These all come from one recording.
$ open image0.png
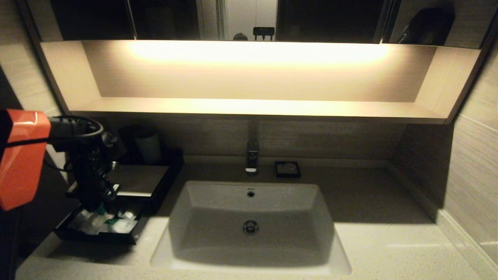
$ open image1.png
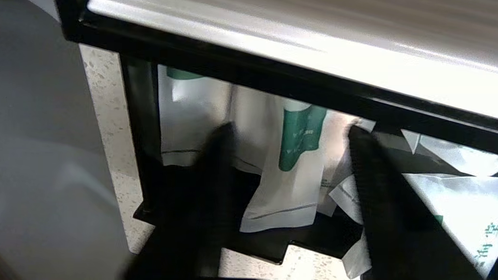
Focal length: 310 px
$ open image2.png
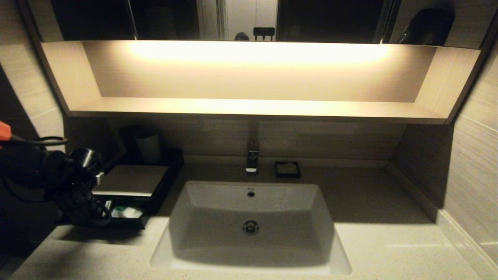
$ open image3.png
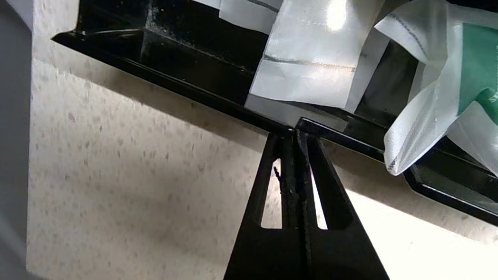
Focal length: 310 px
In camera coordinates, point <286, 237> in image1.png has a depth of 16.9 centimeters.
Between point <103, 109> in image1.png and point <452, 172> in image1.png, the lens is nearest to point <452, 172> in image1.png.
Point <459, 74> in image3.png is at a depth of 8.4 centimeters.
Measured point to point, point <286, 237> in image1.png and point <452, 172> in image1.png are 8.7 centimeters apart.
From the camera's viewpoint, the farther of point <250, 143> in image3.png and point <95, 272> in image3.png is point <95, 272> in image3.png.
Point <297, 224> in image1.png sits 17.1 centimeters from the camera.
